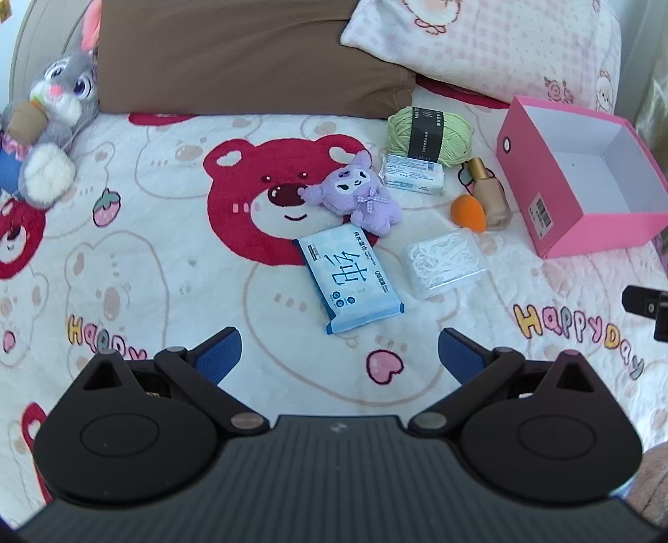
To grasp the wet wipes pack seen at x=358, y=295, the gripper must open about 7.3 centimetres.
The green yarn ball lies at roughly 36.4 centimetres from the camera.
Measured from the camera, the wet wipes pack seen at x=358, y=295 is 31.6 centimetres away.
